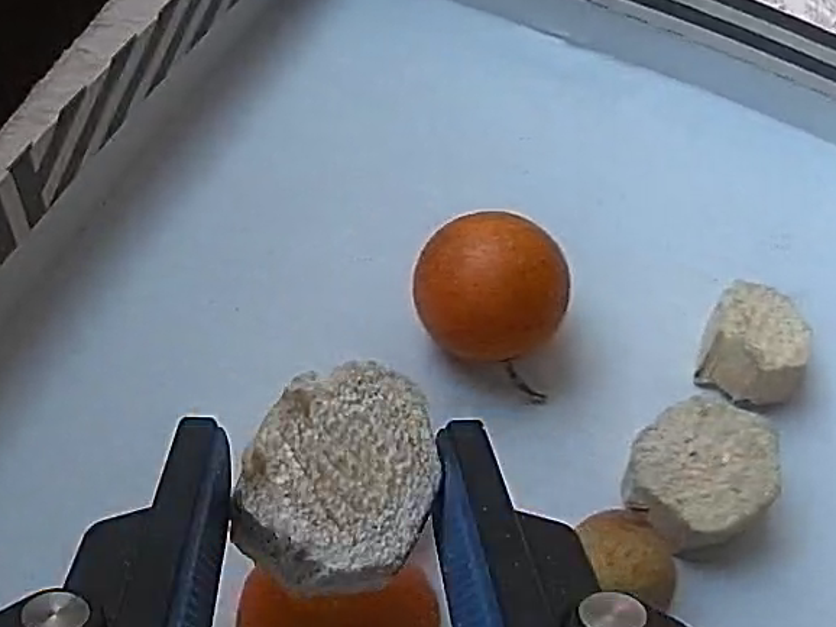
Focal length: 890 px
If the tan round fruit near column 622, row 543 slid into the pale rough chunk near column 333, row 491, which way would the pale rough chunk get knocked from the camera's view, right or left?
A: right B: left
B
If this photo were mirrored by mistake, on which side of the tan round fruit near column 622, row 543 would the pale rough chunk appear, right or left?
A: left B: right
B
